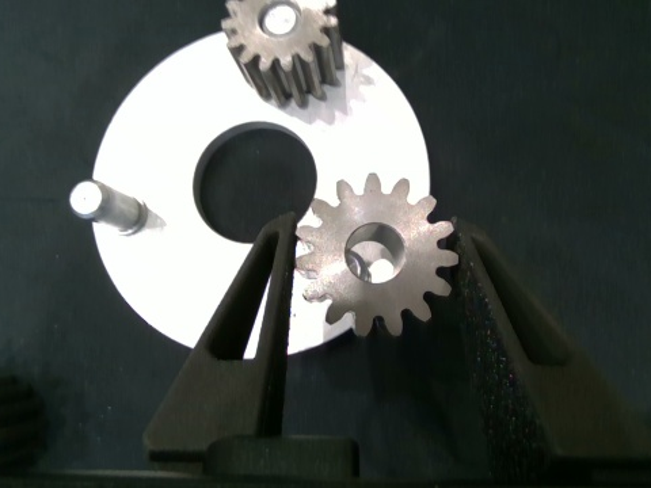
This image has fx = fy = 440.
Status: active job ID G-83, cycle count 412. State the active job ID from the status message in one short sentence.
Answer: The active job ID is G-83.
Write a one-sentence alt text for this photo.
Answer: A robot gripper holds a toothed metal part over a white ring-shaped plate with upright pins.
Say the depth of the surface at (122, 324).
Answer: 7 inches
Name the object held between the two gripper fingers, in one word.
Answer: Gear
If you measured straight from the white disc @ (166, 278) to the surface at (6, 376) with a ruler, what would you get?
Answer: 3 inches
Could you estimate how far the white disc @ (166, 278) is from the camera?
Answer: 7 inches
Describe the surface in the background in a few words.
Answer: A plain, dark surface
